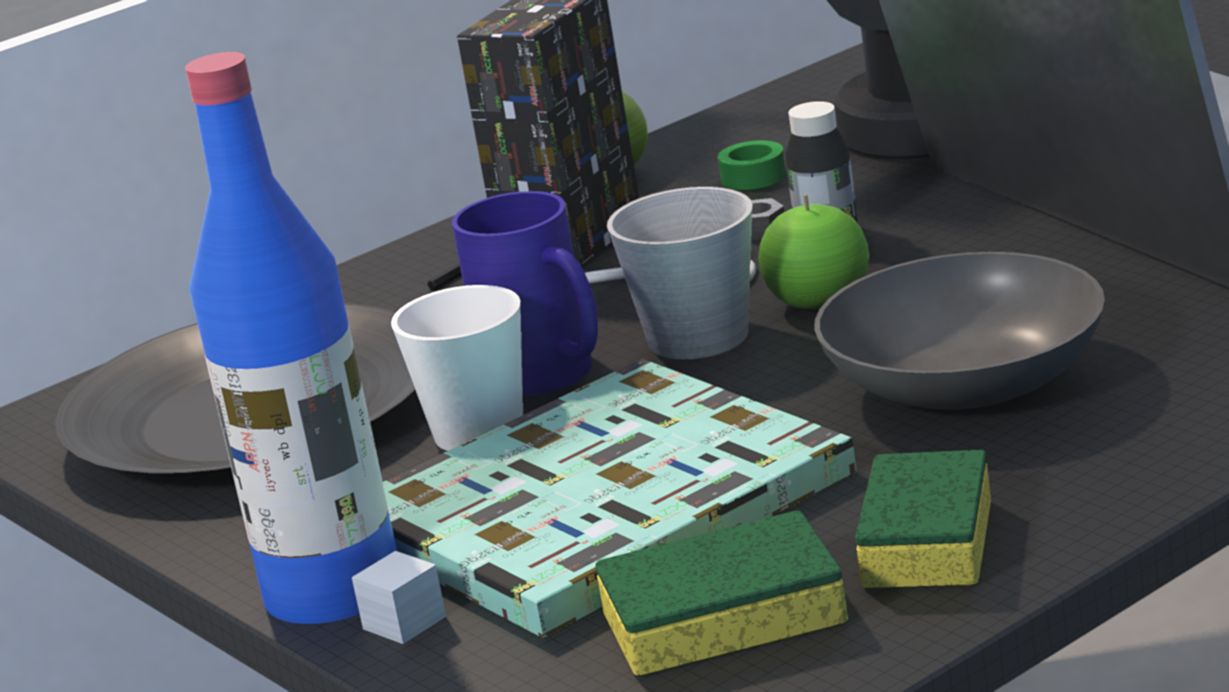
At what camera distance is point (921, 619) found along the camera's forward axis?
1.322m

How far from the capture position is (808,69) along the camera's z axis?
211.7 cm

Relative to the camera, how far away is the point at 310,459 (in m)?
1.375

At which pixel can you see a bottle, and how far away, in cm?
(282, 368), 135.3 cm

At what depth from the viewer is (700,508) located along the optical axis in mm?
1417

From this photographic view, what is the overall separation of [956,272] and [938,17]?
22.0 cm

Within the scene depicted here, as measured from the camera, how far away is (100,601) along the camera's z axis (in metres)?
2.143

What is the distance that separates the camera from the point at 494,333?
1.540 metres

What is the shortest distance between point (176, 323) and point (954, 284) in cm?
75.6

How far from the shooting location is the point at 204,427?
5.433 feet

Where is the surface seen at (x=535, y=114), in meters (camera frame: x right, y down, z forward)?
(-0.052, -0.153, 1.760)

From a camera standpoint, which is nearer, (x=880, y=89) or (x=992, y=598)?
(x=992, y=598)

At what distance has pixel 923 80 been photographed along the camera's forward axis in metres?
1.821

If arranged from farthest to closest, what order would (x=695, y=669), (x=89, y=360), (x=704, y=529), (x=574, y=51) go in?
(x=89, y=360) > (x=574, y=51) > (x=704, y=529) > (x=695, y=669)

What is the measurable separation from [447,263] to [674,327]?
0.890ft

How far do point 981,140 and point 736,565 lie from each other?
55.2 centimetres

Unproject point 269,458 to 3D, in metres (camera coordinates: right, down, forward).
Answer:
(-0.178, 0.058, 1.374)
